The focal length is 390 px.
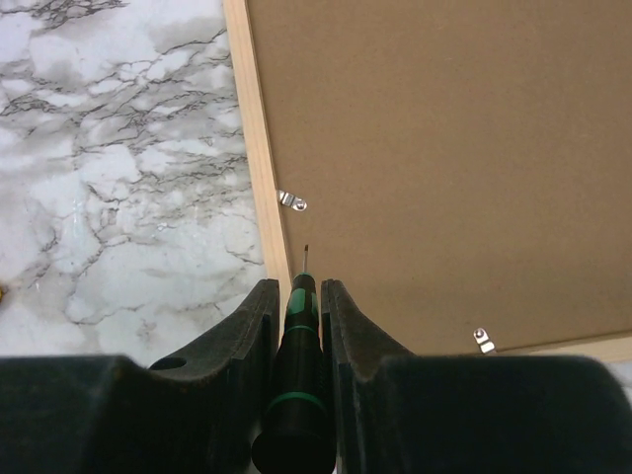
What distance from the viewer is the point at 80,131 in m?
0.277

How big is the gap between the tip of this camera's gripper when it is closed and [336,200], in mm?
116

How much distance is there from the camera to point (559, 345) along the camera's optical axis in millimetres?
243

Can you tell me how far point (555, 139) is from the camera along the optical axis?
248mm

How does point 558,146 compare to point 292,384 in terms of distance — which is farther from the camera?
point 558,146

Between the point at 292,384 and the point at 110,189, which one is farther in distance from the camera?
the point at 110,189

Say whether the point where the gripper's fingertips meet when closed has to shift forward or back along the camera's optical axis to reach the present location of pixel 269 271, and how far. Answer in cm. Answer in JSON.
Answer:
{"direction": "forward", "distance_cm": 10.1}

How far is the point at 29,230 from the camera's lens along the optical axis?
279 millimetres

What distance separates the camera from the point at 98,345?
0.275 meters

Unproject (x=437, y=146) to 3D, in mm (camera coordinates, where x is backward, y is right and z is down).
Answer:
(-252, 78, -60)

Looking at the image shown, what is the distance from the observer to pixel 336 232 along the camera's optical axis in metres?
0.255

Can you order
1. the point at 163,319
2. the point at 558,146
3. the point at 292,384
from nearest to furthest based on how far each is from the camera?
the point at 292,384 → the point at 558,146 → the point at 163,319

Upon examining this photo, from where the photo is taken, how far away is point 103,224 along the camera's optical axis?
275mm

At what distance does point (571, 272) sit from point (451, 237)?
0.258 ft

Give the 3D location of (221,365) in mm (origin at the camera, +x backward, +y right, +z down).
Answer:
(-69, -17, 23)

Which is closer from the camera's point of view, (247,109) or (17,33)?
(247,109)

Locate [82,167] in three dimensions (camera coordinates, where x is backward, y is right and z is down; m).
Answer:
(-0.277, -0.170, -0.052)

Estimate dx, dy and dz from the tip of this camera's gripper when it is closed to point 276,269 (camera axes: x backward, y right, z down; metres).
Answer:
(-0.100, -0.021, 0.000)

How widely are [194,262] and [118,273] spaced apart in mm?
56

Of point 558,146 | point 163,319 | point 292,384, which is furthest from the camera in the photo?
point 163,319

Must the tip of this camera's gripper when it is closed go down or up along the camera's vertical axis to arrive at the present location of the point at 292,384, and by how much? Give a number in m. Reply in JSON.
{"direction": "down", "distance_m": 0.018}

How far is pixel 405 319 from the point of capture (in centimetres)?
25.4

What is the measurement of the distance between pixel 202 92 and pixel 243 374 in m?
0.241

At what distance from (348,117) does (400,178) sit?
0.053 metres

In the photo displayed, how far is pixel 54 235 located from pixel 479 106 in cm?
30.8

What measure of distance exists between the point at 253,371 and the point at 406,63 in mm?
230

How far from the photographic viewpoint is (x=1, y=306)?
279 millimetres
